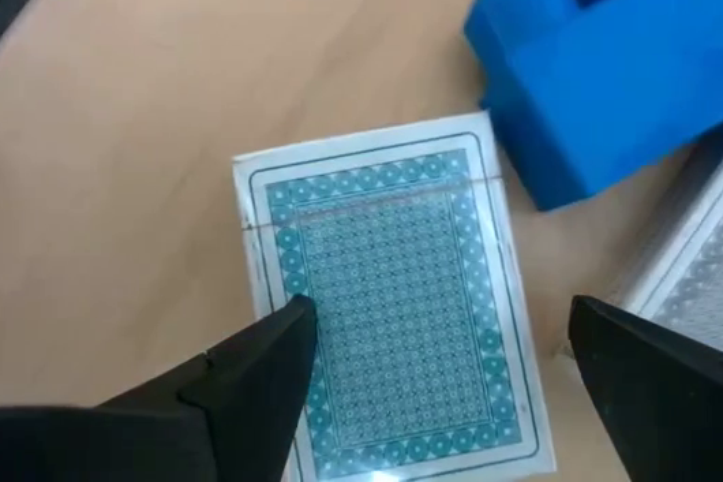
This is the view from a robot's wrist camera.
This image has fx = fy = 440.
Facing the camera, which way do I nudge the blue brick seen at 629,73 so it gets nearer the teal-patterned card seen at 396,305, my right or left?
Right.
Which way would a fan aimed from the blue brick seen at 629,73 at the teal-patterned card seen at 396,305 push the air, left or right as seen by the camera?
Left.
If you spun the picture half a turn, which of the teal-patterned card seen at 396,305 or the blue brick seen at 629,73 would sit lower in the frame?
The blue brick.
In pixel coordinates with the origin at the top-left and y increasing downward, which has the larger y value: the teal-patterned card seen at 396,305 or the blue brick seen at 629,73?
The teal-patterned card.
